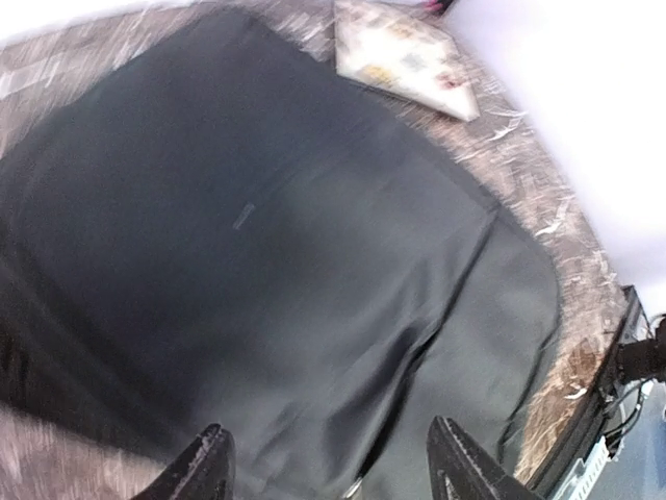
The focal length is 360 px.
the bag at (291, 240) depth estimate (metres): 0.199
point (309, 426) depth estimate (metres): 0.178
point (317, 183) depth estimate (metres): 0.213
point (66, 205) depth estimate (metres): 0.153
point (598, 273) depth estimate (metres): 0.479
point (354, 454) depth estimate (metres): 0.178
